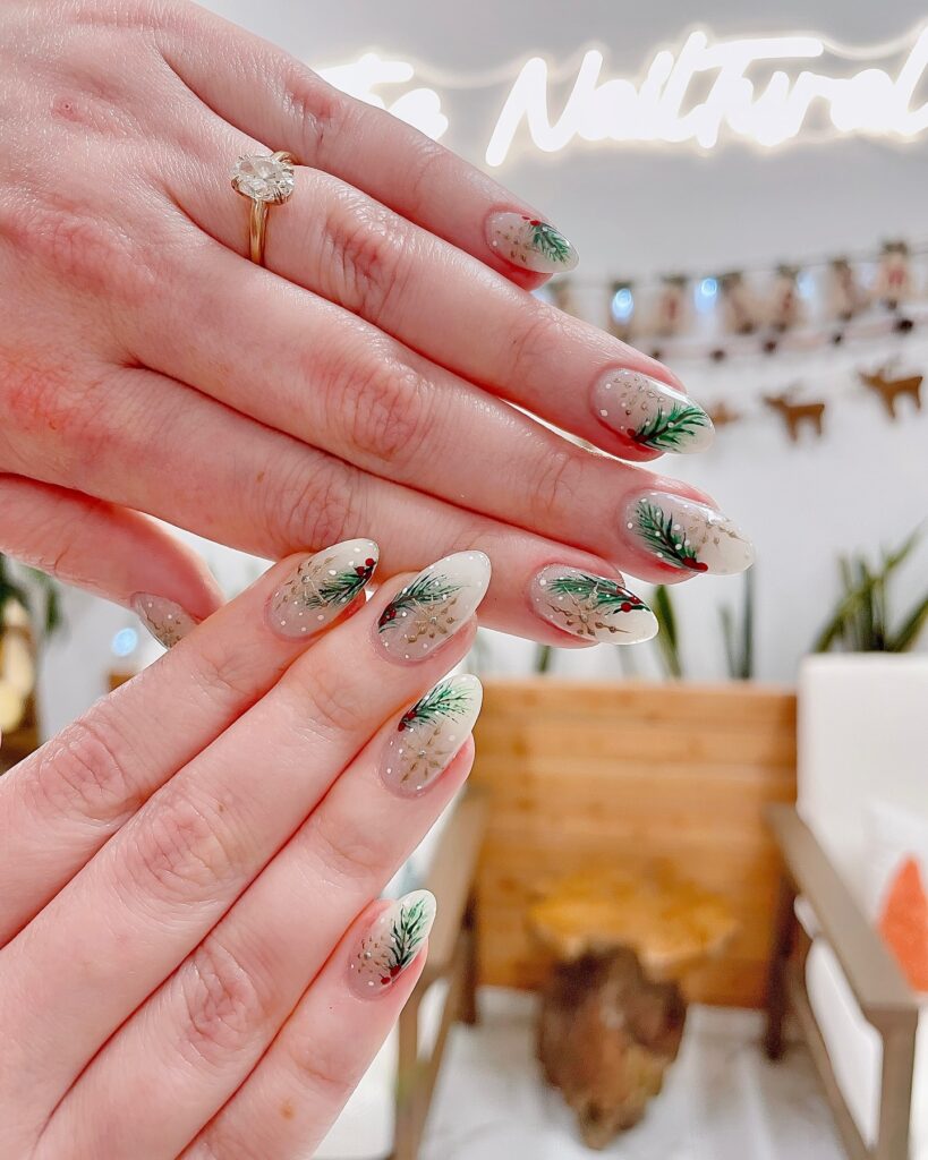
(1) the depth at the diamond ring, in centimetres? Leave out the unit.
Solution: 16.7
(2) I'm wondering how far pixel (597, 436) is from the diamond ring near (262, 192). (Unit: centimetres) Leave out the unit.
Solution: 5.7
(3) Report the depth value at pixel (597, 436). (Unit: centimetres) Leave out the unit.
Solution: 17.0
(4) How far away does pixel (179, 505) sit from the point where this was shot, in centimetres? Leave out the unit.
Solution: 17.4
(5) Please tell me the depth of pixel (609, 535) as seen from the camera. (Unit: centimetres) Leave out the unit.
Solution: 17.1
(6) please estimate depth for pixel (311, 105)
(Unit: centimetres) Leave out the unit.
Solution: 17.5
